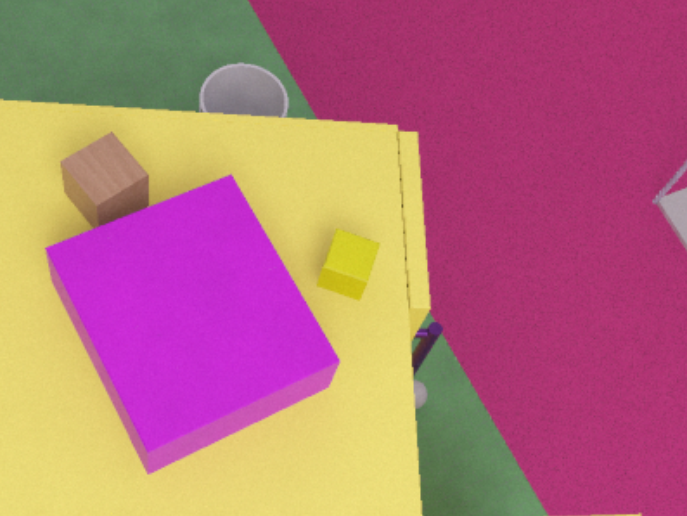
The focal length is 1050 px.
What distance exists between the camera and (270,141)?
72.1 cm

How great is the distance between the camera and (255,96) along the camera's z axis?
3.435ft

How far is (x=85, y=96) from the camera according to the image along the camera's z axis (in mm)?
1081

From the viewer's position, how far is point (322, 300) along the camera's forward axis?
0.673 metres

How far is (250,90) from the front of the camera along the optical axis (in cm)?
104.2

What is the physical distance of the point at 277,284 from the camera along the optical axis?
62.2 centimetres

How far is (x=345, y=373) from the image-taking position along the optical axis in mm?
653

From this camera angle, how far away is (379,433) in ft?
2.096
